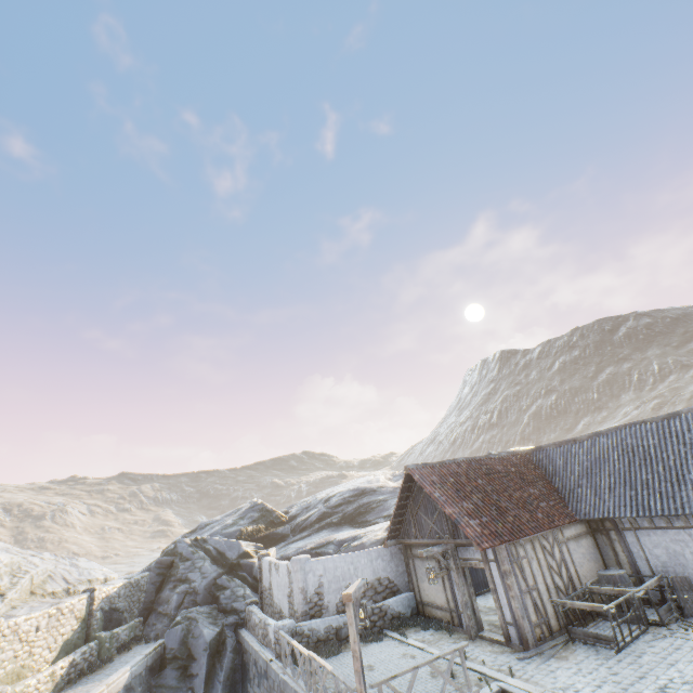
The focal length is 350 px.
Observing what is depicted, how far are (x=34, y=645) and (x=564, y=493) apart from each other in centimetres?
2320

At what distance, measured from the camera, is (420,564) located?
49.3 ft

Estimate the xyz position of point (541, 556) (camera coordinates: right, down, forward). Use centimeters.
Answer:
(693, 743, 1228)

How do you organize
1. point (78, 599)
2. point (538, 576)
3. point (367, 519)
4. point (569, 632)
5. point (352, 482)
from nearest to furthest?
point (569, 632) < point (538, 576) < point (78, 599) < point (367, 519) < point (352, 482)

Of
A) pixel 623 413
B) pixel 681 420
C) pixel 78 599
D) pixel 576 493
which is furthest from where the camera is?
pixel 623 413

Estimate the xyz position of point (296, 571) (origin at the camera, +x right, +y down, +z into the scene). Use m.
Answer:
(-2.16, 9.65, 14.88)

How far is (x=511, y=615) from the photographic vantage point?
11109mm

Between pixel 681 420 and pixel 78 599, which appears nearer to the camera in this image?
pixel 681 420

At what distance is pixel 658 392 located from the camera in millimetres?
69875

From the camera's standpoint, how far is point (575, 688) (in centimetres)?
852

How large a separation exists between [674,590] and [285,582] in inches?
580

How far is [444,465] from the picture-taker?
15.5m

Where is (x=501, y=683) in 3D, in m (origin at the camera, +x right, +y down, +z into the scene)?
(4.12, 8.94, 9.19)

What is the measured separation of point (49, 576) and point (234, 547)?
12712mm

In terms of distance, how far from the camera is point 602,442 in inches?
587

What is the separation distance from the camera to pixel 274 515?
31.0 meters

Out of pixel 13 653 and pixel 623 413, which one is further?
pixel 623 413

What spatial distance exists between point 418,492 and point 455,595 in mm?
3783

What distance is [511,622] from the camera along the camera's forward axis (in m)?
11.1

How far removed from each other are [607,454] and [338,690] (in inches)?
516

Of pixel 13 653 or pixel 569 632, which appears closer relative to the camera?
pixel 569 632

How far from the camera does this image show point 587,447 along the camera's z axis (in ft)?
50.6

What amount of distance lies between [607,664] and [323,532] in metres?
21.0
